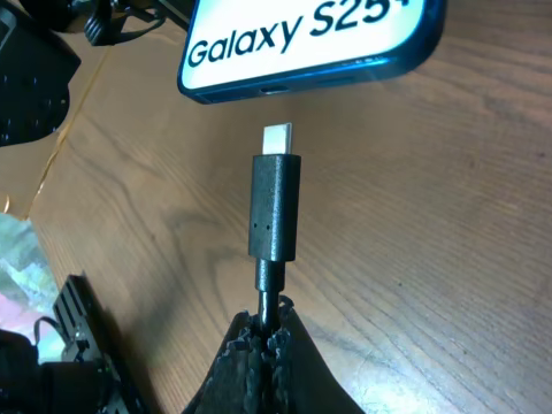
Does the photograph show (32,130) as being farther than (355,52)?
Yes

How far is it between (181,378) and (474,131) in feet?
1.098

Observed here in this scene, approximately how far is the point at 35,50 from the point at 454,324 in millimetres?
284

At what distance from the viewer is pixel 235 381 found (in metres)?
0.063

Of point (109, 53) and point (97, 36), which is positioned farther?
point (109, 53)

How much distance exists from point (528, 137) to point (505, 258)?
0.079m

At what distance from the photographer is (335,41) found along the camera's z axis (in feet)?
0.258

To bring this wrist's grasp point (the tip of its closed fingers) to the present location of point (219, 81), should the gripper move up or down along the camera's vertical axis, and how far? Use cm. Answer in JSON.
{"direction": "up", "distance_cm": 6.7}

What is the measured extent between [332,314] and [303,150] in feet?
0.497

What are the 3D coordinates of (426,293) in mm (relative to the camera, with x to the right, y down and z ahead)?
(98, 57, 252)

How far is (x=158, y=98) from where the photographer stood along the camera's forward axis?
1.821ft

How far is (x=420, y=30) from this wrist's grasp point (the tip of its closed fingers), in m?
0.078

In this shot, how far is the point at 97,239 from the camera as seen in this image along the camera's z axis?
550 millimetres

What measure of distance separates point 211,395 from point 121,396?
386 mm

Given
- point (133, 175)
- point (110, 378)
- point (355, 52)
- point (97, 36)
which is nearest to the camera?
point (355, 52)

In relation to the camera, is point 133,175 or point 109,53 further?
point 109,53

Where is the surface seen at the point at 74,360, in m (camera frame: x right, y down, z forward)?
(-0.244, 0.185, 0.435)

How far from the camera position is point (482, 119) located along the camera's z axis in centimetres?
26.3

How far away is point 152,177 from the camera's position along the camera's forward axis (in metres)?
0.502

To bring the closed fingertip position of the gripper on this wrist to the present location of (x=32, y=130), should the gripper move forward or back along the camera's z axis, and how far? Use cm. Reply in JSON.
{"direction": "forward", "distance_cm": 10.4}

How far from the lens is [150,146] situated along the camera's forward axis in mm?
529

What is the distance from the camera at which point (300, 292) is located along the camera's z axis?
0.310m

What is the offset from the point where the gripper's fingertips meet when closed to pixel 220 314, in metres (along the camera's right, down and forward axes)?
(-0.049, 0.069, 0.262)

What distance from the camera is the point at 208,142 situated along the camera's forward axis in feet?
1.458

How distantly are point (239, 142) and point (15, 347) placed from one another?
0.966 ft

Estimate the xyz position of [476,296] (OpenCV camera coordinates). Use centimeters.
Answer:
(12.2, 5.4, 23.4)

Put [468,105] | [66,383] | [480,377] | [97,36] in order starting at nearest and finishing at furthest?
1. [97,36]
2. [480,377]
3. [468,105]
4. [66,383]
